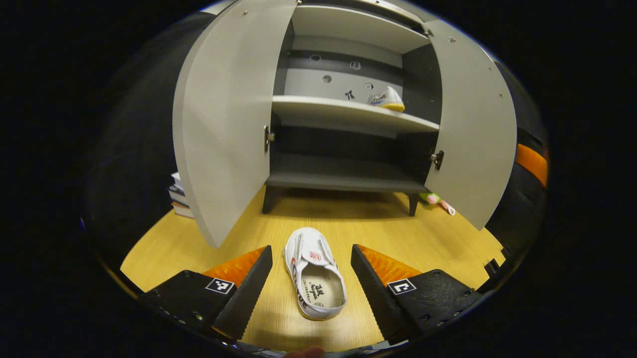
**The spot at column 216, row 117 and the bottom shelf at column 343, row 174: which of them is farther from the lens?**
bottom shelf at column 343, row 174

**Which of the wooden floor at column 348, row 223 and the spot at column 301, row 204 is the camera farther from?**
spot at column 301, row 204

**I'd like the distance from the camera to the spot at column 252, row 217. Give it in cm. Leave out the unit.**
42.5

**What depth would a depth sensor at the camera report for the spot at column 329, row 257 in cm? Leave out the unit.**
25.4

